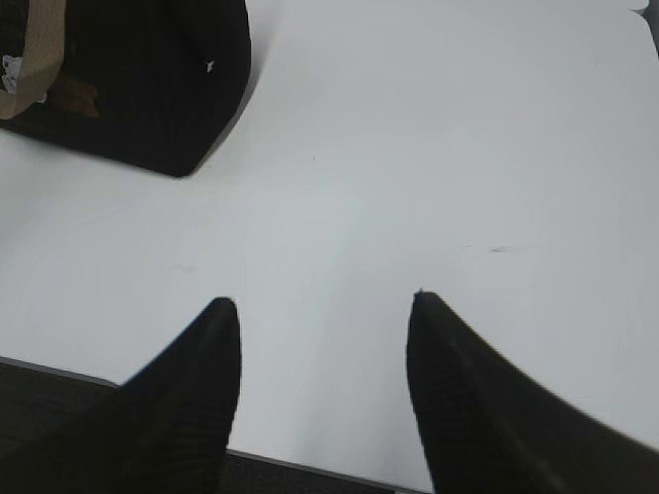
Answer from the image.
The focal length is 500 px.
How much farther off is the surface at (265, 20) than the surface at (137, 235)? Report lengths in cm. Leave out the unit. 16.5
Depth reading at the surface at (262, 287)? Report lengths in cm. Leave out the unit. 36.1
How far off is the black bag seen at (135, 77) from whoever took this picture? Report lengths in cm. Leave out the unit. 37.7
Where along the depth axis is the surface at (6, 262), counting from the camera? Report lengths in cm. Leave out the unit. 36.0
